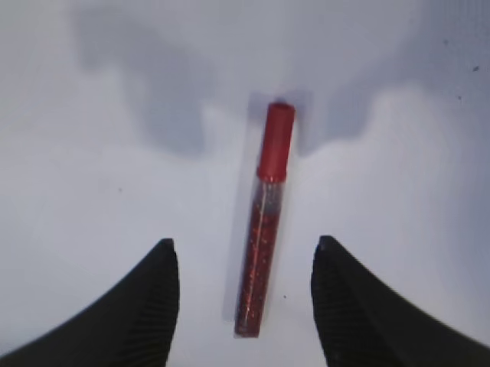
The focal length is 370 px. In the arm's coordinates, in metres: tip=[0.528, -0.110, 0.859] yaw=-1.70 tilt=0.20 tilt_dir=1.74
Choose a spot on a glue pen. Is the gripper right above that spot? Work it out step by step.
Glue pen: at (264, 221)
Where the gripper would land: (262, 175)
Gap right in the image ~ 0.002 m
Gap up in the image ~ -0.023 m
Image right, in the arm's axes = (cos(yaw), sin(yaw)) = (cos(-1.70), sin(-1.70)) = (-0.129, -0.992)
Image up, in the arm's axes = (-sin(yaw), cos(yaw)) = (0.992, -0.129)
Move = gap right * image right + gap up * image up = 0.002 * (-0.129, -0.992) + (-0.023) * (0.992, -0.129) = (-0.023, 0.001) m
Target = tip + move = (0.528, -0.110) + (-0.023, 0.001) = (0.505, -0.109) m
Length of the move = sqrt((-0.023)**2 + 0.001**2) = 0.023 m
Lined up (within 0.02 m)? 0.023 >= 0.02, so no
